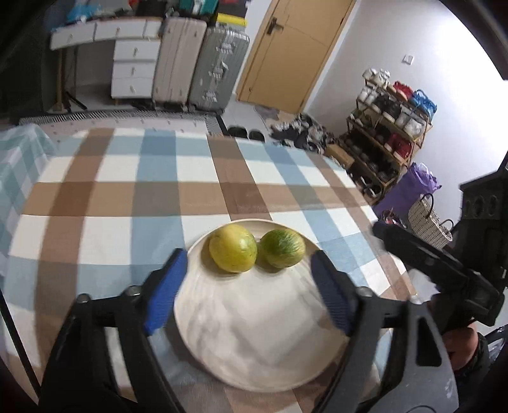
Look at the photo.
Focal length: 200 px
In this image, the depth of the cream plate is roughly one hundred seventy-one millimetres.
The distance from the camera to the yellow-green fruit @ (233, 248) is one hundred eighty millimetres.
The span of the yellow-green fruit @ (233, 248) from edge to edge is forty-six millimetres.
